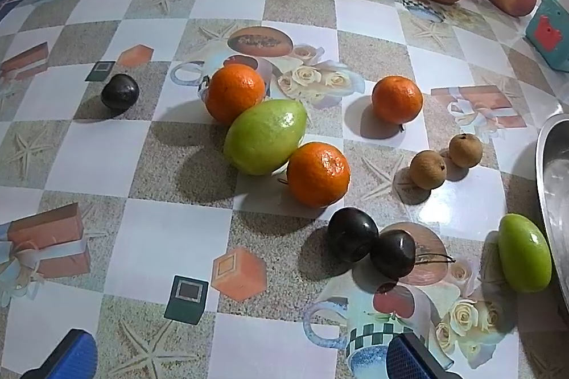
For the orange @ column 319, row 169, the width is four centimetres.
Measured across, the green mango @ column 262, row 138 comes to four centimetres.
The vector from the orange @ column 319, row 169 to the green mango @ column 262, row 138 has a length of four centimetres.
